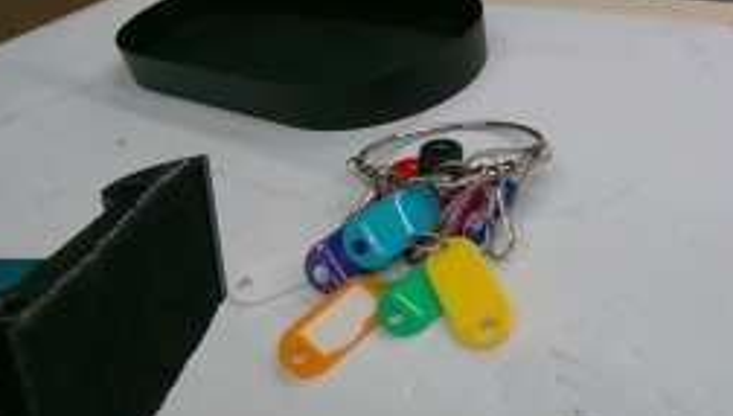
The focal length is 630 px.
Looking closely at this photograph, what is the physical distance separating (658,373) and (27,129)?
1.404 feet

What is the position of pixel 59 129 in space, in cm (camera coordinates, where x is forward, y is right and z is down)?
(44.5, -20.1, -5.3)

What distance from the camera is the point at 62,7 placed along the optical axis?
1.946m

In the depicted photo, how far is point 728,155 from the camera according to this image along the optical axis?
263mm

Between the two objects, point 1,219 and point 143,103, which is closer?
point 1,219

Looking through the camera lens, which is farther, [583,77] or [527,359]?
[583,77]

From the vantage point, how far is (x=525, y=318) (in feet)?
0.739

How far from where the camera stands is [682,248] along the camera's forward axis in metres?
0.230

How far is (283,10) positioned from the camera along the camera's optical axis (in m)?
0.534

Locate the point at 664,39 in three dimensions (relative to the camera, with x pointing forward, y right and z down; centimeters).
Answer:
(35.8, 18.2, -10.2)

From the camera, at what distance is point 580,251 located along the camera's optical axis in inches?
9.55

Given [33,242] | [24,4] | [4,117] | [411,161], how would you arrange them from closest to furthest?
[411,161]
[33,242]
[4,117]
[24,4]

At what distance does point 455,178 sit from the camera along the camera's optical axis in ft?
0.854

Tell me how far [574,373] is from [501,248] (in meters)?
0.064

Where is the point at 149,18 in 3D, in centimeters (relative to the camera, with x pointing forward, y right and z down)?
(52.8, -17.4, -15.5)

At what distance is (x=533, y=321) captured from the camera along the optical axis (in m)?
0.223

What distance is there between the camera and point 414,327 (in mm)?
232

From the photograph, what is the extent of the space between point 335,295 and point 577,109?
0.546 feet

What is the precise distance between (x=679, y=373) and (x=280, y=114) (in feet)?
0.843

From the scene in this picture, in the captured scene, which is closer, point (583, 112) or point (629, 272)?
point (629, 272)

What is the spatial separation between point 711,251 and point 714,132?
83 mm

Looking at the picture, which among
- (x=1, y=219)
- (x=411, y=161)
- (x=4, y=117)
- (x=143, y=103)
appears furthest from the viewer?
(x=4, y=117)

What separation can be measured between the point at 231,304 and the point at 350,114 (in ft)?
0.427
